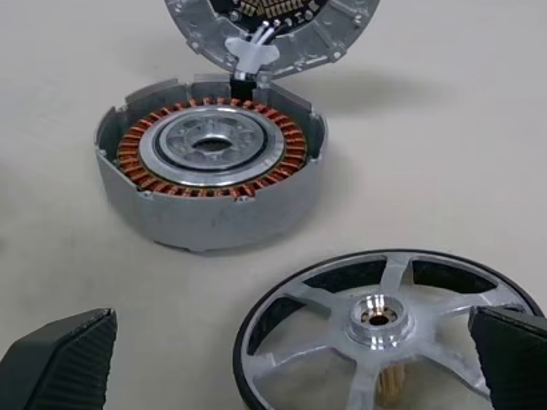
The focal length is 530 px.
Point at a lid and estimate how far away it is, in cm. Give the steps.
Location: (273, 11)
Edge pixels: (170, 12), (373, 12)
Apparent size = 373 - 170 = 203 px
Actual size: about 8.6 cm
Depth = focal length * actual size / apparent size = 530 * 8.6 / 203 = 22.5 cm
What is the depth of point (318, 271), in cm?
16.7
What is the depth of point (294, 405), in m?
0.147
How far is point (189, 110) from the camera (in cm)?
22.9
